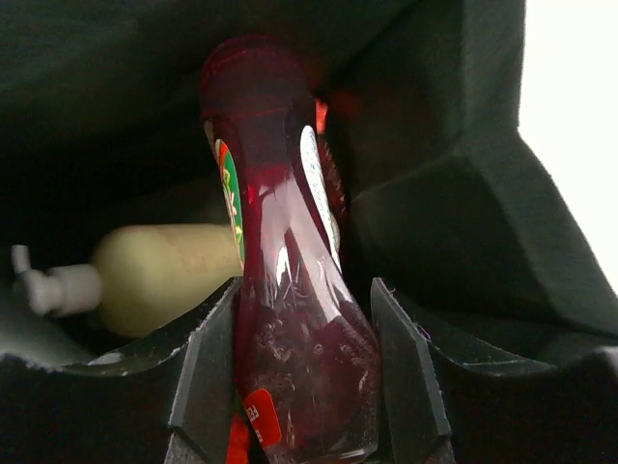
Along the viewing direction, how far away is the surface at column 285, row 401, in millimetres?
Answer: 112mm
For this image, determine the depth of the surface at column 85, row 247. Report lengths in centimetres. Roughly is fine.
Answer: 29cm
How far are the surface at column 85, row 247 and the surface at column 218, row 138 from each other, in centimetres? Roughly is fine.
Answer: 21cm
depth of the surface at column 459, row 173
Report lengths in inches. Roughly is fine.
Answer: 7in
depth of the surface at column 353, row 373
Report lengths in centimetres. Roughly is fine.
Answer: 11cm
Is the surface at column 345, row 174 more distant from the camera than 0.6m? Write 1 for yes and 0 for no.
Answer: 0
